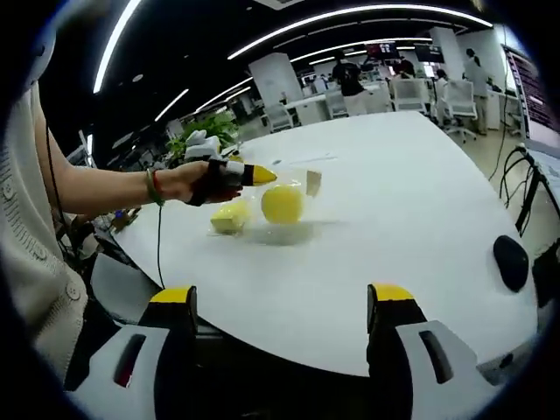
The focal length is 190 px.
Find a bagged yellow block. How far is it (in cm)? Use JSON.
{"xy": [228, 220], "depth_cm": 43.2}
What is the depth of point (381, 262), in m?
0.238
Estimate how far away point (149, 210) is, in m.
1.040
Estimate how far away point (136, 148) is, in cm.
429.2
